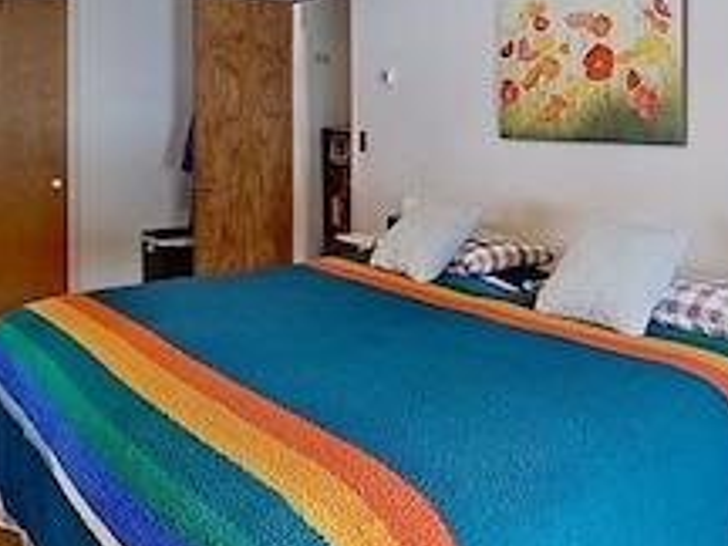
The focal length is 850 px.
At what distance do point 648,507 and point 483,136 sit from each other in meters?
2.44

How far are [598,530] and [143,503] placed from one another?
2.71 feet

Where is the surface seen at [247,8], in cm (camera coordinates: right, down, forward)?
(-65, -152, 480)

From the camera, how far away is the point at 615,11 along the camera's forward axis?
3204 millimetres

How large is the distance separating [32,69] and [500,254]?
3.09 meters

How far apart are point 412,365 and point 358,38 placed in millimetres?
2902

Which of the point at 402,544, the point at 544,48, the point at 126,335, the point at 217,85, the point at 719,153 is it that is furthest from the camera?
the point at 217,85

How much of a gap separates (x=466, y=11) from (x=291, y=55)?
150 cm

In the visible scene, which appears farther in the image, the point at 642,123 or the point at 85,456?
the point at 642,123

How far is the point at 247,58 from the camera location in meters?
4.83

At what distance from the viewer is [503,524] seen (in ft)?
4.81

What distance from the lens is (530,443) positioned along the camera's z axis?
1664mm

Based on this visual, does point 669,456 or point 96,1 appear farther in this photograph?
point 96,1

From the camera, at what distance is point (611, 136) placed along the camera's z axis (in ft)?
10.8

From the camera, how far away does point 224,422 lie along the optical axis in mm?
1764

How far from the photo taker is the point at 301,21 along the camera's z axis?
5192mm

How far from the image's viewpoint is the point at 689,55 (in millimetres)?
2983

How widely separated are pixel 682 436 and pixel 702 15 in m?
1.75

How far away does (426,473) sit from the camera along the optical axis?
1535 mm

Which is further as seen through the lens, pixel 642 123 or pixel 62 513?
pixel 642 123

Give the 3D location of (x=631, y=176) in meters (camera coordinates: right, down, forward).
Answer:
(1.06, -0.38, 3.27)

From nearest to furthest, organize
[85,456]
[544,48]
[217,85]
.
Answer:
[85,456]
[544,48]
[217,85]

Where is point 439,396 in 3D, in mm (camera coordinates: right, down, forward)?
(172, 265, 1891)
